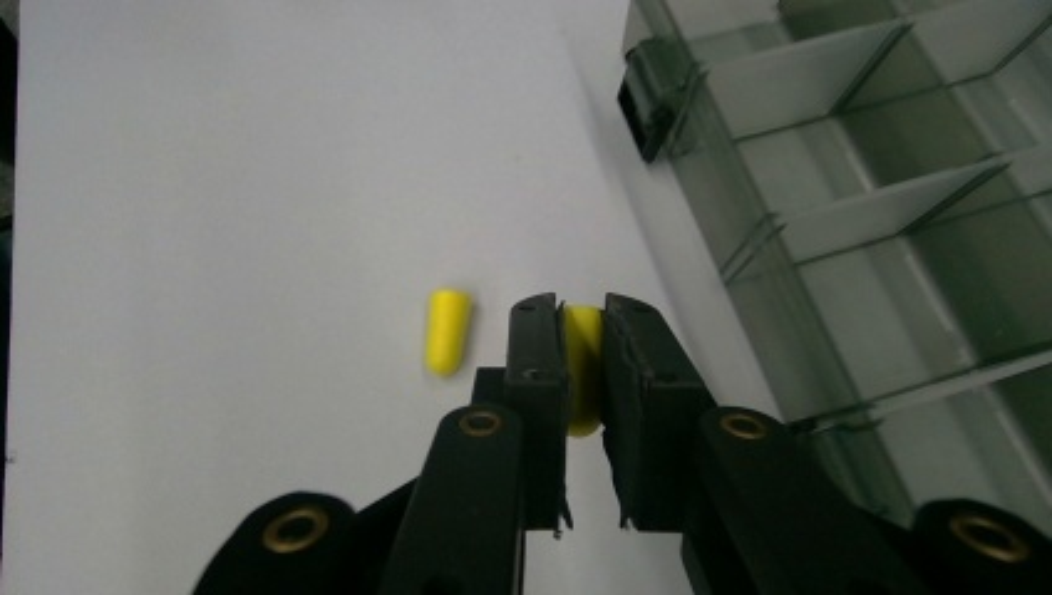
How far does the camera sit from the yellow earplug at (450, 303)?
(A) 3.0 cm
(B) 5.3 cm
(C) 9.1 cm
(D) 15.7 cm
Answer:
D
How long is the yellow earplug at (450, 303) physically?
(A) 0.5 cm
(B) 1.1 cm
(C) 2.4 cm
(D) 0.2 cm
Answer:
C
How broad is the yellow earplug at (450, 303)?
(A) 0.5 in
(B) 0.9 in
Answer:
A
